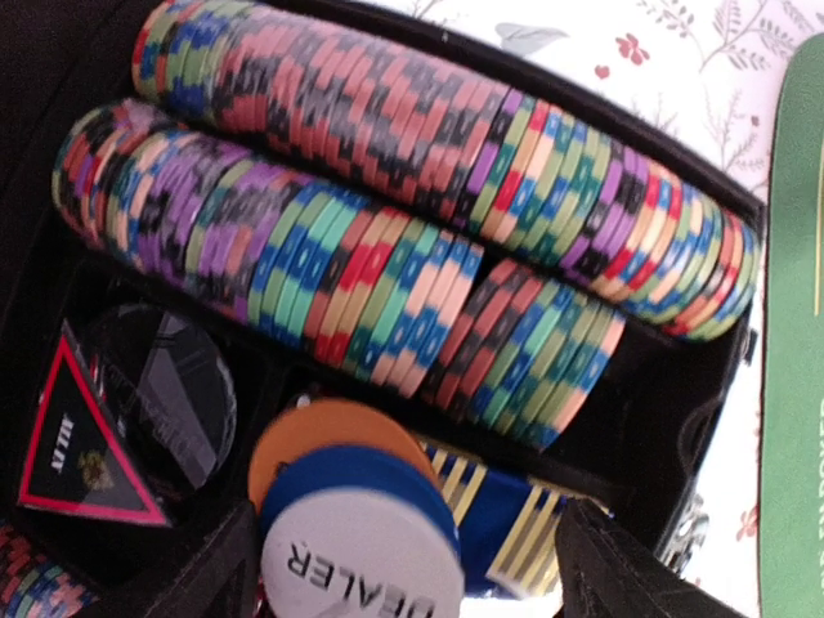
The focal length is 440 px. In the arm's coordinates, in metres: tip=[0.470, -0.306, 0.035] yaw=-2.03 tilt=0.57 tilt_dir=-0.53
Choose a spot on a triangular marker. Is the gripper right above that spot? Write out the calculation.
Triangular marker: at (79, 470)
Spot straight below the gripper: (409, 525)
Offset right in the image ≈ -0.095 m
Offset up in the image ≈ 0.004 m
Image right, in the arm's axes = (cos(yaw), sin(yaw)) = (cos(-2.03), sin(-2.03)) = (-0.443, -0.896)
Image up, in the arm's axes = (-sin(yaw), cos(yaw)) = (0.896, -0.443)
Move = offset right × image right + offset up × image up = -0.095 × (-0.443, -0.896) + 0.004 × (0.896, -0.443) = (0.046, 0.083) m
Goal = tip + move = (0.470, -0.306) + (0.046, 0.083) = (0.516, -0.223) m
Length of the move = √(0.046² + 0.083²) = 0.095 m
Lined up (within 0.02 m)? 0.095 ≥ 0.02, so no
